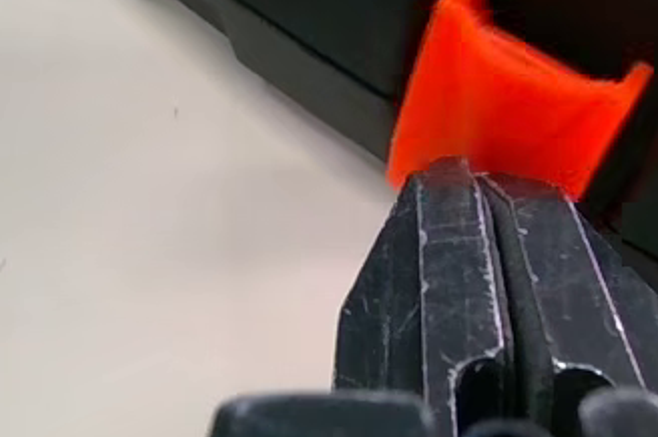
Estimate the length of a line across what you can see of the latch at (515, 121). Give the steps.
Real size: about 3.0 cm
Opposite edges: (414, 68), (598, 165)
Size in pixels = sqrt((598 - 414)^2 + (165 - 68)^2) = 208 px
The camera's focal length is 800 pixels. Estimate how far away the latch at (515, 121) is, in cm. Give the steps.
Depth = focal length * real size / size in pixels = 800 * 3.0 / 208 = 11.5 cm
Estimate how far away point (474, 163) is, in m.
0.119
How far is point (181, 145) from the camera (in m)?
0.174
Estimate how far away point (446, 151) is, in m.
0.123
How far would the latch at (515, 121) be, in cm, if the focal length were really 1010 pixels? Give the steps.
Depth = focal length * real size / size in pixels = 1010 * 3.0 / 208 = 14.6 cm
